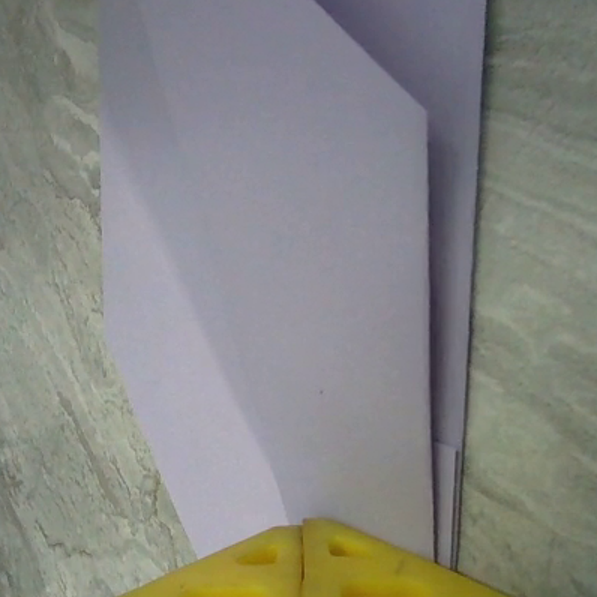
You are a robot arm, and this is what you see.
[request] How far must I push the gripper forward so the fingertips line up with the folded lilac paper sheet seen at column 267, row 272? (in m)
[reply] 0.019
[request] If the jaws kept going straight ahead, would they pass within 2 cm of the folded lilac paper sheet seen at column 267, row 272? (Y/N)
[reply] N.
